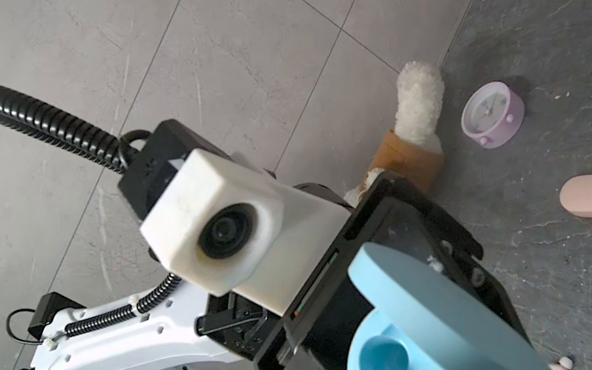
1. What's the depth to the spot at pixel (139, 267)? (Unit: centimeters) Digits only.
75.7
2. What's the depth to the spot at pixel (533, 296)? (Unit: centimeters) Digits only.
47.7
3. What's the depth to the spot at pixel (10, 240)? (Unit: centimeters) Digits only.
68.9
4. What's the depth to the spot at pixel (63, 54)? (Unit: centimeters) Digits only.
66.1
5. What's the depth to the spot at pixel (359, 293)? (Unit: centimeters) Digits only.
16.7
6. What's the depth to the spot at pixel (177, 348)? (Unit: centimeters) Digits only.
33.2
